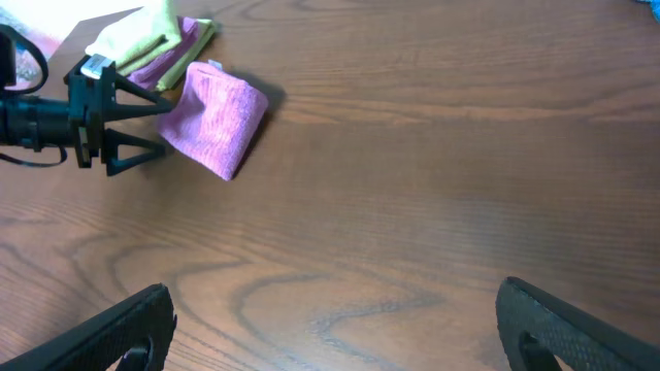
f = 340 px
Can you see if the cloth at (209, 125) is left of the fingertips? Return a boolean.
true
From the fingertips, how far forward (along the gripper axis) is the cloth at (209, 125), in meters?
The cloth at (209, 125) is 0.344 m ahead.
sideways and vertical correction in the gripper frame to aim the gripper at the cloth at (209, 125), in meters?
The gripper should go 0.151 m left and 0.037 m down.
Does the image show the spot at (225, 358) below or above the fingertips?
In the image, the spot at (225, 358) is below the fingertips.
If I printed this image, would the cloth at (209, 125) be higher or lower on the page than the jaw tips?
The cloth at (209, 125) is higher in the image.
